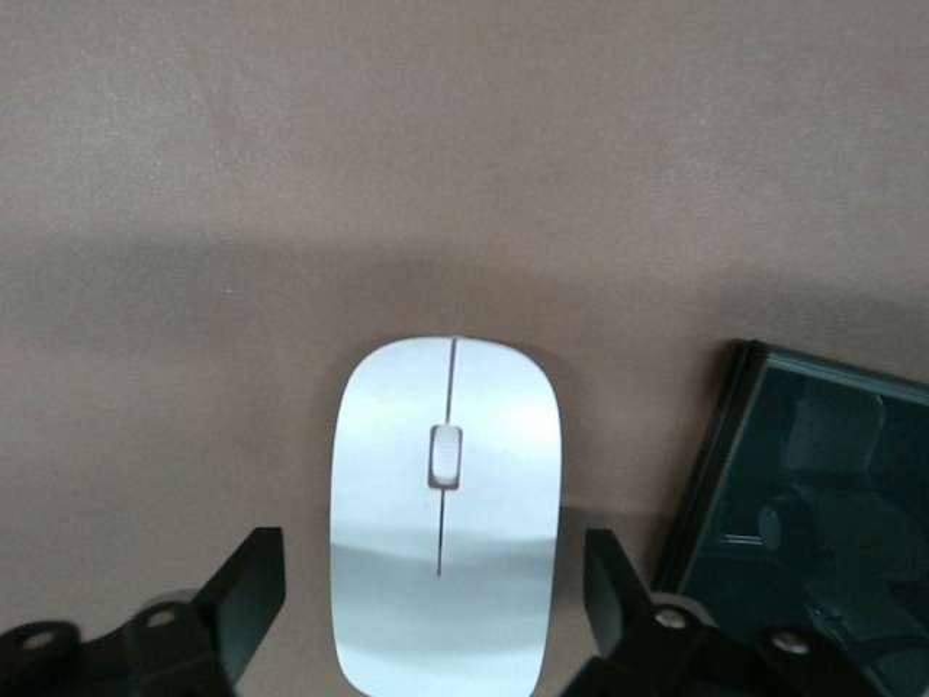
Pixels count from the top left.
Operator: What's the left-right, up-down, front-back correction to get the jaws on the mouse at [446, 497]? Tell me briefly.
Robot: Move 5 millimetres to the right, 32 millimetres up and 30 millimetres back.
